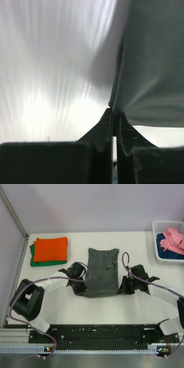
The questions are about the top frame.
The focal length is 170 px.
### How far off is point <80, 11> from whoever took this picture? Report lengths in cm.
Approx. 9.8cm

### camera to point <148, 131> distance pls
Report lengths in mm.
Approx. 239mm

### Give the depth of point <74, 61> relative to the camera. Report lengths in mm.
Approx. 121mm

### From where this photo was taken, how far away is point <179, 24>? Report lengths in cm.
Approx. 11.4cm

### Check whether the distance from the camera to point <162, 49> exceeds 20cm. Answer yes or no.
No

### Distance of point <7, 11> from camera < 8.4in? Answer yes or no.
Yes

